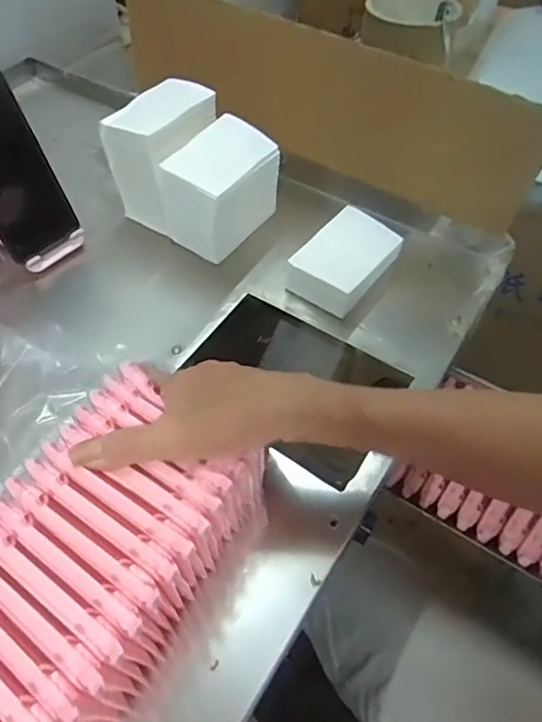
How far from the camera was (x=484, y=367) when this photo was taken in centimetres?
78.6

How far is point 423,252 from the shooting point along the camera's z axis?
0.53 m

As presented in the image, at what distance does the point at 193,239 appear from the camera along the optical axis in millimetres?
514

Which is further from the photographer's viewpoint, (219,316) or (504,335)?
(504,335)

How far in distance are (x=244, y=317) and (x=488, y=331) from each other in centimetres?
35.8

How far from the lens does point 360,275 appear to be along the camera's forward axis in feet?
1.53

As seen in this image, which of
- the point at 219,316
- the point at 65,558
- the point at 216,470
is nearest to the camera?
the point at 65,558

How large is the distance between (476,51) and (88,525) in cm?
73.6

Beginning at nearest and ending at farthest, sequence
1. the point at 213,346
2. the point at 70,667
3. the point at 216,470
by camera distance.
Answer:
the point at 70,667 → the point at 216,470 → the point at 213,346

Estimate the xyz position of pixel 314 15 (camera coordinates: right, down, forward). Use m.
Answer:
(0.103, -0.813, 1.195)

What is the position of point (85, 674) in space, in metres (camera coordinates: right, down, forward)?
(-0.090, 0.150, 0.257)

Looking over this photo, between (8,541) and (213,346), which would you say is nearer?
(8,541)

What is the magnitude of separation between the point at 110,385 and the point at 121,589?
133mm

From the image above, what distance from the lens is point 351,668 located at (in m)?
0.58

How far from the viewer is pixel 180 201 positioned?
0.49 m

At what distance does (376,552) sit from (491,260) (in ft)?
1.19

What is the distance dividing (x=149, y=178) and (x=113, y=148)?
0.05 m

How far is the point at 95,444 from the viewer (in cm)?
31.9

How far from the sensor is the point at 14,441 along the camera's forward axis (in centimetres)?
42.0

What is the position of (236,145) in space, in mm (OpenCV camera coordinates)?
(-33, -205, 487)

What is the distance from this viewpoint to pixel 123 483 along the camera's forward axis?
31.7 cm

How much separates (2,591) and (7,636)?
2.3cm

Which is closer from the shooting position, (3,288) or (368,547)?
(3,288)
